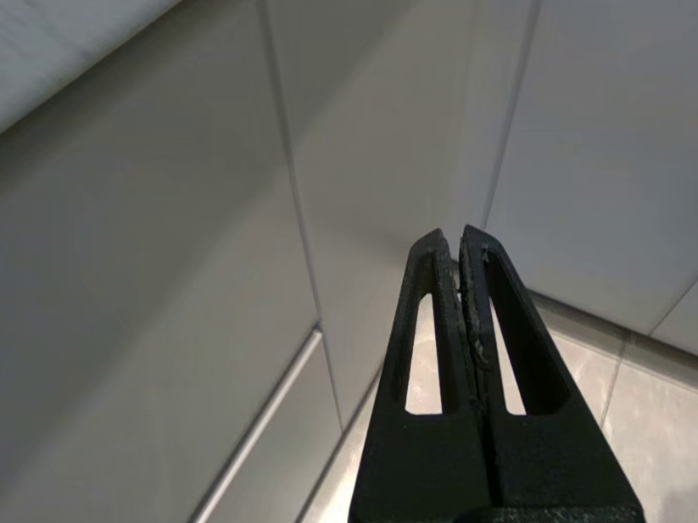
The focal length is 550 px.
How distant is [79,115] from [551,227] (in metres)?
0.719

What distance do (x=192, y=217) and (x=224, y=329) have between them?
0.350ft

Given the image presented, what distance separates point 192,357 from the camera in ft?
1.159

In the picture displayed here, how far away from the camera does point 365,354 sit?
771mm

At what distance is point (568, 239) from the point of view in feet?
2.651

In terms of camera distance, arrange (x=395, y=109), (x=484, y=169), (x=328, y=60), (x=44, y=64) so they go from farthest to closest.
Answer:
(x=484, y=169), (x=395, y=109), (x=328, y=60), (x=44, y=64)

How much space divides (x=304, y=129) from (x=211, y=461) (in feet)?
0.875

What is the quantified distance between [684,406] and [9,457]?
986mm

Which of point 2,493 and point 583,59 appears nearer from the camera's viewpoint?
point 2,493

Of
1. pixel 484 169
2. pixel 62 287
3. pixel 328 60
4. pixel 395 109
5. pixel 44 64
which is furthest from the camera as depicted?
pixel 484 169

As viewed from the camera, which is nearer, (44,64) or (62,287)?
(44,64)

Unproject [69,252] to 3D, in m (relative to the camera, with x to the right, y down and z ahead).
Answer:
(-0.111, -0.004, 0.233)

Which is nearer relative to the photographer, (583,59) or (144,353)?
(144,353)

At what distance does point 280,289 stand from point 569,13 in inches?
16.53

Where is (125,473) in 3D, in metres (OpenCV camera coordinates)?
(-0.131, 0.124, 0.337)

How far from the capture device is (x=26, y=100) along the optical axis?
0.173m

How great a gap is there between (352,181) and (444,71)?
17.8 cm

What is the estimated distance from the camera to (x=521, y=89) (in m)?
0.656

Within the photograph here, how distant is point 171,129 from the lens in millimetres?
257

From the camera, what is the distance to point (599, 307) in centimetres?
89.2

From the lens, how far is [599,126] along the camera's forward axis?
0.638 meters

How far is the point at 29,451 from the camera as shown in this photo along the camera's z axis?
0.850 feet

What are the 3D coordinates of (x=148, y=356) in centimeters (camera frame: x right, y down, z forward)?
(-10.8, 5.2, 31.2)
